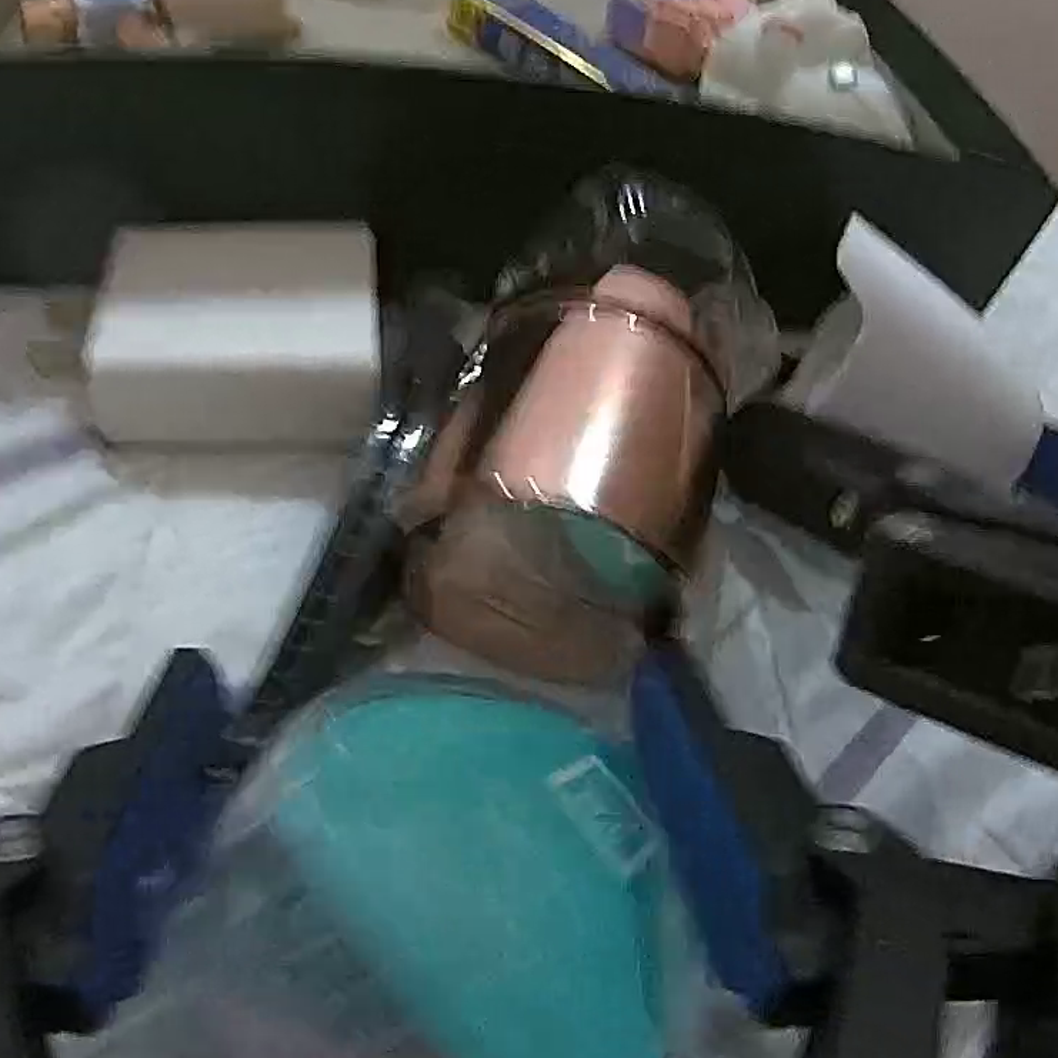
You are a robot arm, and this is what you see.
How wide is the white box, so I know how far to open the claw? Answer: ~5.0 centimeters
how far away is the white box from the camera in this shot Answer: ~14.5 centimeters
